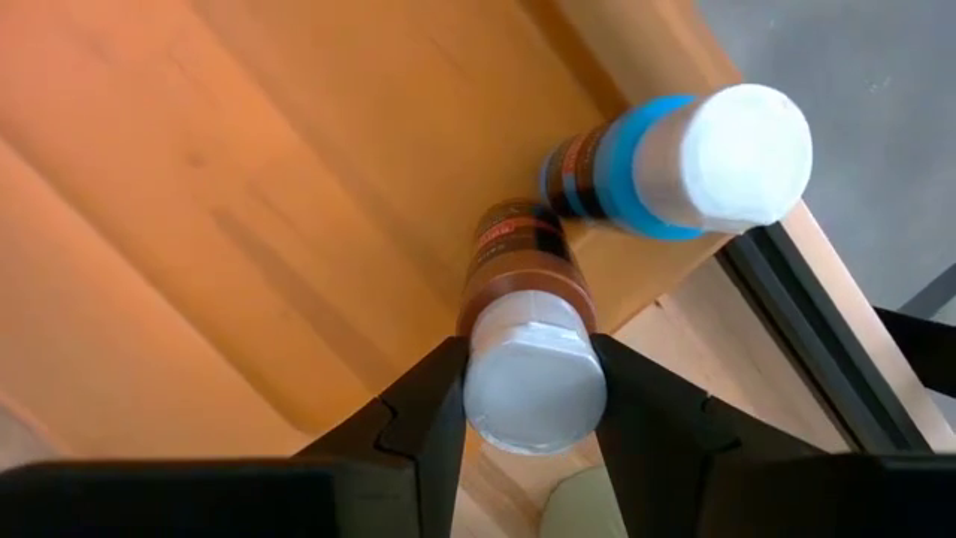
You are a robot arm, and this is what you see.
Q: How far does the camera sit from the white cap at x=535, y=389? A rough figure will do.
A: approximately 9 cm
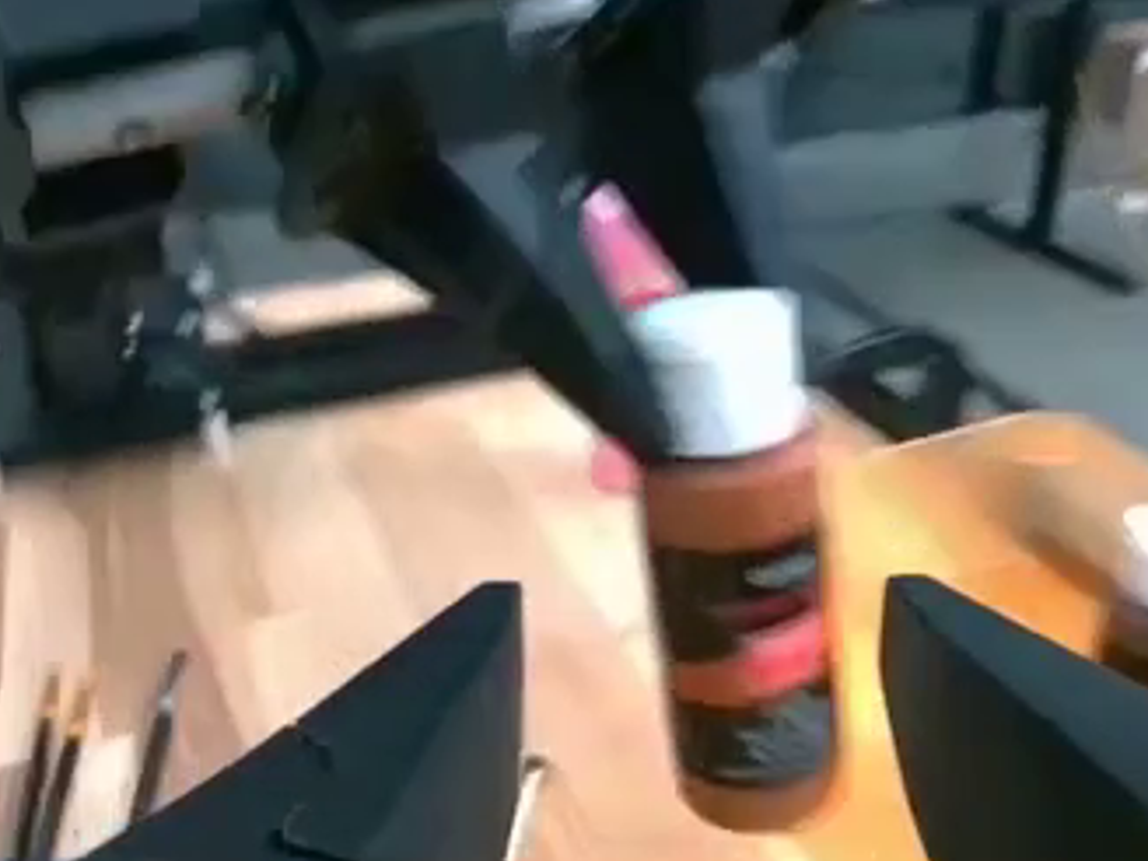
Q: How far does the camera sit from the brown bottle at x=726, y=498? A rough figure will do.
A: approximately 19 cm
